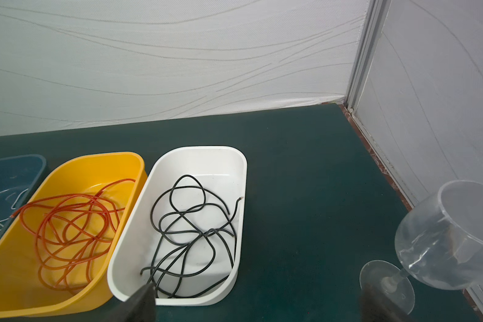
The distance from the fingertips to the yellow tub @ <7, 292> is thirty-eight centimetres.
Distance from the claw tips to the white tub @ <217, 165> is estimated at thirty-four centimetres.
